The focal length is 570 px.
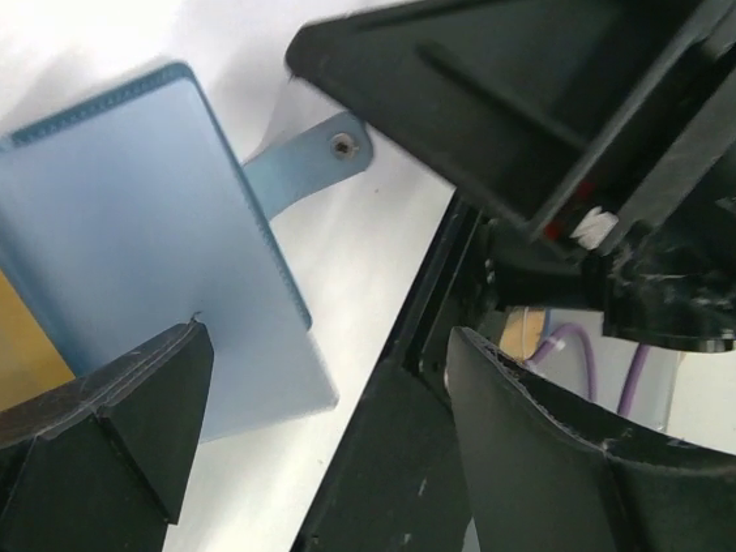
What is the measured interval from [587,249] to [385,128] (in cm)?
5.9

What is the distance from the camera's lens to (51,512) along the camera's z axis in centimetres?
7.0

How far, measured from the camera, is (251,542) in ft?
0.681

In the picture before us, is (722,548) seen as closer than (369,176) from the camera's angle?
Yes

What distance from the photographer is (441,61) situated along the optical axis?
0.454 feet

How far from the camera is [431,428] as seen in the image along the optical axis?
0.295 m

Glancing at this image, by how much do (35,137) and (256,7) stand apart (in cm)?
9.7

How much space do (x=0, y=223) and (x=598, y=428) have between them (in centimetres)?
14.0

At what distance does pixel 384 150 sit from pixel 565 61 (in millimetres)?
134

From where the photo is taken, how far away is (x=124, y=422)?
9.2 cm

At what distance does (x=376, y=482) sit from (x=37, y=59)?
0.695ft

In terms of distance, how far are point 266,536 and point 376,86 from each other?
16.8cm

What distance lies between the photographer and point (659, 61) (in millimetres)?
122

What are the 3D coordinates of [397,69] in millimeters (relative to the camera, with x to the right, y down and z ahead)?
(7, -52, 142)

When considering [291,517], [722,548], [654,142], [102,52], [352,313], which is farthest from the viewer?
[352,313]

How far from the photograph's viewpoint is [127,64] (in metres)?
0.164

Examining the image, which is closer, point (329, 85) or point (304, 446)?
point (329, 85)

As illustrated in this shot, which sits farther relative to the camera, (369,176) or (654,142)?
(369,176)

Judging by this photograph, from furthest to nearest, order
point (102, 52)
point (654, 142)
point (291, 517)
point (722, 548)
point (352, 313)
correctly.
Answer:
1. point (352, 313)
2. point (291, 517)
3. point (102, 52)
4. point (654, 142)
5. point (722, 548)

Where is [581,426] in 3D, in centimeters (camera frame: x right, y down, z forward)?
(3.0, 2.1, 8.1)

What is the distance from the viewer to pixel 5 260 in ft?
0.450

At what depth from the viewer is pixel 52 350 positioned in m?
0.141

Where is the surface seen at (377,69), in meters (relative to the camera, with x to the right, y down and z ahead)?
(0.002, -0.052, 0.142)
